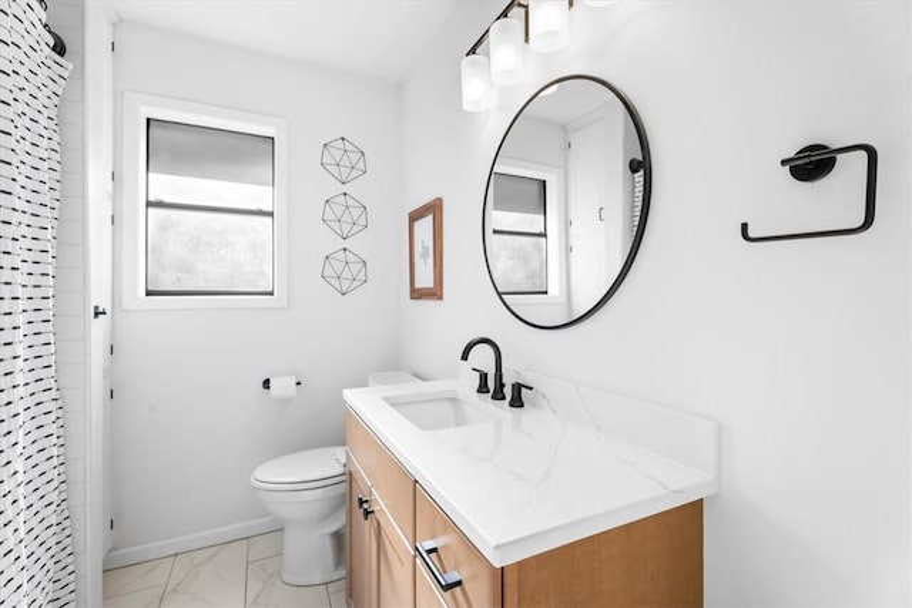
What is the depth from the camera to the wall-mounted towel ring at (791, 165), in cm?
74.7
